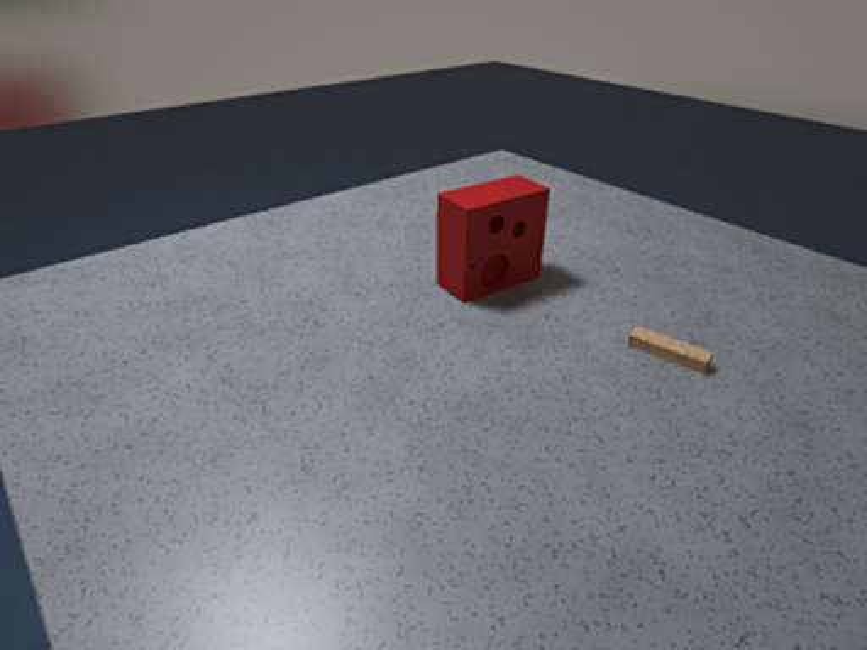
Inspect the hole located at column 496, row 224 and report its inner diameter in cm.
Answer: 2.3 cm.
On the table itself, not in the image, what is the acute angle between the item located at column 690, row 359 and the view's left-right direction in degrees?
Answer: 39°.
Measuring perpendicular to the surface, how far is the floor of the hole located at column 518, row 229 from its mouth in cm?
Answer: 1.2 cm.
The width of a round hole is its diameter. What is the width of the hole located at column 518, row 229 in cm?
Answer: 2.2 cm.
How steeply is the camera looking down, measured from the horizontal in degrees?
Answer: 33°.
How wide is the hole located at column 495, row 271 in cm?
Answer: 4.5 cm.
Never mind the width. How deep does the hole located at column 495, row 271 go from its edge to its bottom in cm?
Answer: 1.6 cm.
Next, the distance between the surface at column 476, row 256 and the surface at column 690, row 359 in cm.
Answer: 25.7 cm.
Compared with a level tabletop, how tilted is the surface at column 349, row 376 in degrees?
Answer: 0°.
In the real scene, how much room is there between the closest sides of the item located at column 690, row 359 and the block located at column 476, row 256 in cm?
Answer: 16.2 cm.
